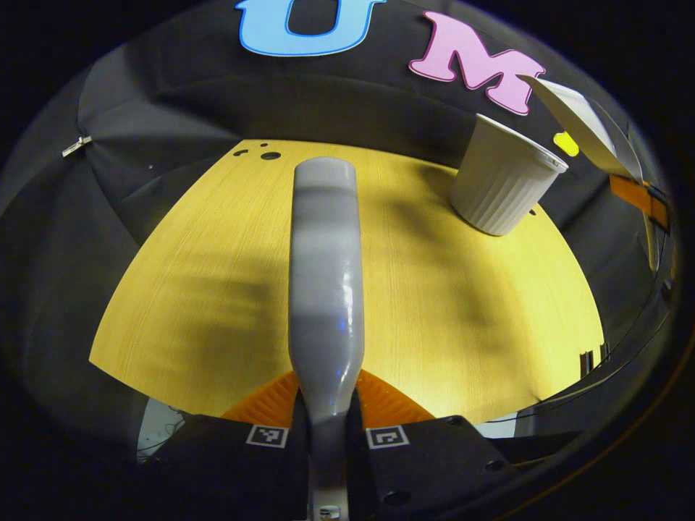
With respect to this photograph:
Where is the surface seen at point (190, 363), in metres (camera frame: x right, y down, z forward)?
(-0.150, 0.115, 0.166)

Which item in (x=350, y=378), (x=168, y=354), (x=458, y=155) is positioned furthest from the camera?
(x=458, y=155)

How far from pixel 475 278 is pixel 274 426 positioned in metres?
0.300

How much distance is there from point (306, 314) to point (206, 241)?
0.243 meters

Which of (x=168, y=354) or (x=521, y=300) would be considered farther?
(x=521, y=300)

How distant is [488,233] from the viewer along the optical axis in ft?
1.148

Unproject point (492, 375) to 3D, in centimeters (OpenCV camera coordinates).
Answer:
(17.2, 14.7, 19.7)

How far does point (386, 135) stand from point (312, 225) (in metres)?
0.467

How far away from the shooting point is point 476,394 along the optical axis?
0.182 m

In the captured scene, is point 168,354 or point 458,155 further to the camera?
point 458,155

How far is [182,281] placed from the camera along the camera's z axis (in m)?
0.221

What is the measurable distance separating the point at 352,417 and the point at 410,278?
0.687ft

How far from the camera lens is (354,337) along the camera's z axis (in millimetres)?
95

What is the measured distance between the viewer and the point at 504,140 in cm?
22.1

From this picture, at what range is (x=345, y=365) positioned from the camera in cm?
8.9

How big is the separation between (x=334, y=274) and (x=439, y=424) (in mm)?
86

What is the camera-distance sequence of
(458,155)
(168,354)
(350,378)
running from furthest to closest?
(458,155), (168,354), (350,378)

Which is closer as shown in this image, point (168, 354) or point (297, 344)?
point (297, 344)

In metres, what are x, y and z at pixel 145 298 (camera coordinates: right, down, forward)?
(-0.240, 0.051, 0.196)

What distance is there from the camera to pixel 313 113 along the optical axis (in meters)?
0.406

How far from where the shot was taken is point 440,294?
0.852 ft

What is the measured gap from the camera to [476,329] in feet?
0.766

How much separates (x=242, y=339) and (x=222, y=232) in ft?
0.546
